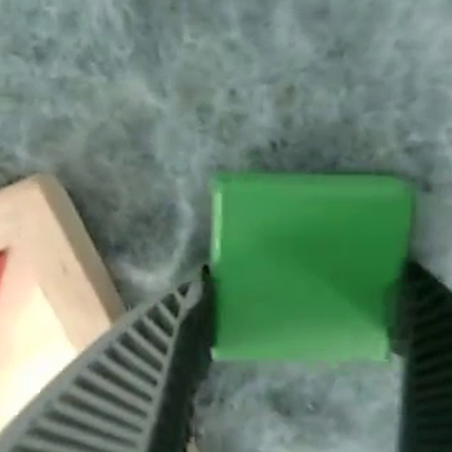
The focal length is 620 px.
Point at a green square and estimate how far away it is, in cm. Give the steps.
Position in the image: (308, 246)
Edge pixels: (211, 265), (401, 268)
Apparent size = sqrt((401 - 211)**2 + (268 - 265)**2) = 190 px
Real size ~ 3.5 cm
Distance = focal length * real size / apparent size = 620 * 3.5 / 190 = 11.4 cm
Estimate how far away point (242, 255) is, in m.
0.114
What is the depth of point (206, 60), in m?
0.112
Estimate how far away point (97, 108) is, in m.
0.115
